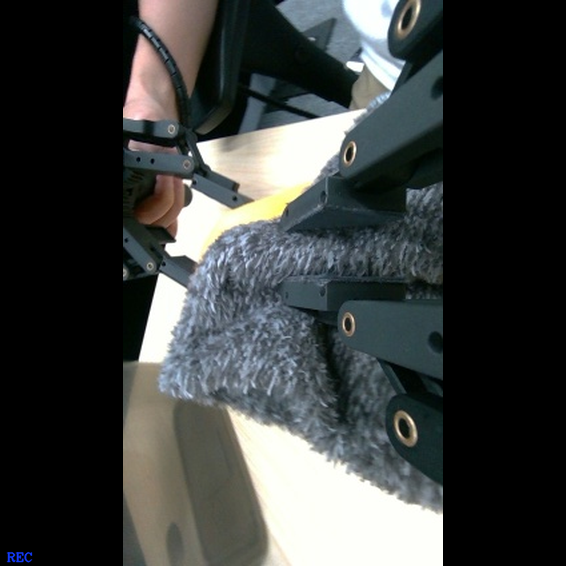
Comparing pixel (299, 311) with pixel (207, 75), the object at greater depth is pixel (207, 75).
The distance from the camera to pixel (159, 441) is 245 mm.
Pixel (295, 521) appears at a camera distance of 233 mm.
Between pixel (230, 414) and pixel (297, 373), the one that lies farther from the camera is pixel (230, 414).
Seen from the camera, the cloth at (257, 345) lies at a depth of 91 mm.
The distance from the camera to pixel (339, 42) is 1186 mm.
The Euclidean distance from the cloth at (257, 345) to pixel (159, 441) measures 216 mm.
